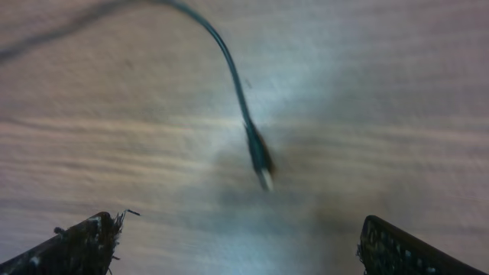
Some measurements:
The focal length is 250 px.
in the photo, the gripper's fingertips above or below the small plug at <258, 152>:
below
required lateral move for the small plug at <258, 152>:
right
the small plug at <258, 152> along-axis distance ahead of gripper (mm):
93
